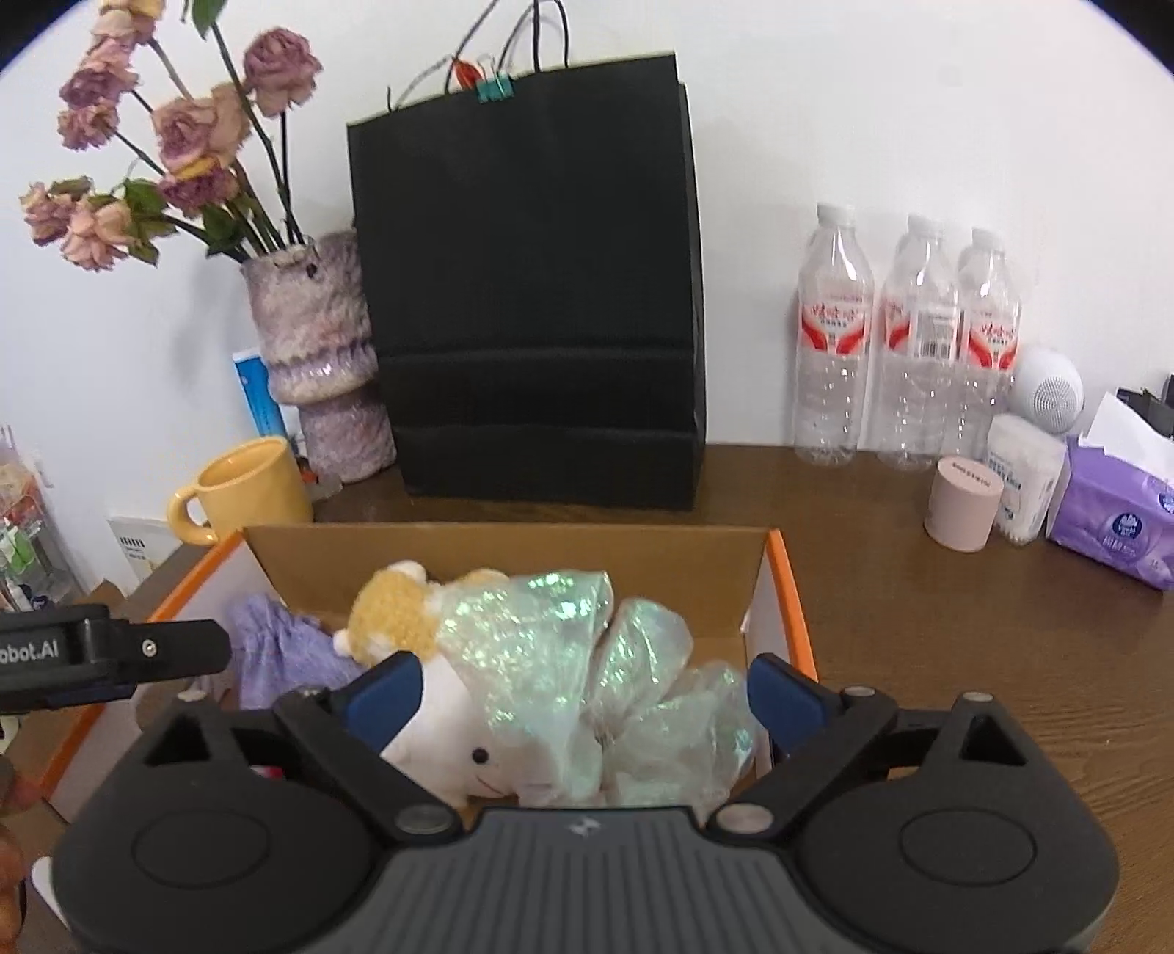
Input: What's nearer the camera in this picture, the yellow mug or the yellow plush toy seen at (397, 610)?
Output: The closer one is the yellow plush toy.
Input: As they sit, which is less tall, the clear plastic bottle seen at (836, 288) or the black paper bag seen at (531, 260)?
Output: It's the clear plastic bottle.
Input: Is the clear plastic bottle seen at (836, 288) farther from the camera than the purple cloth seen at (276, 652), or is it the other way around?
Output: The clear plastic bottle is farther.
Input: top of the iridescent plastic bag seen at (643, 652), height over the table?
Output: Its top is 6.9cm up.
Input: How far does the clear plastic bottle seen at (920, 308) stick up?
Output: Its top is 21.0cm up.
